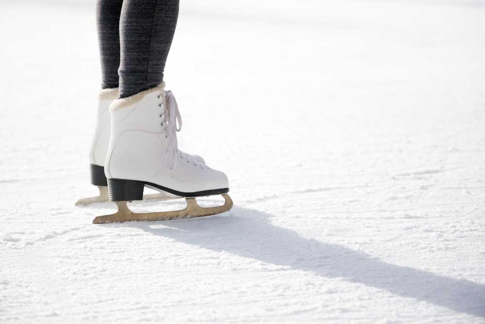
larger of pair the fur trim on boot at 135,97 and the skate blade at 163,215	the skate blade
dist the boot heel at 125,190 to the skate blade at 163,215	0.1 m
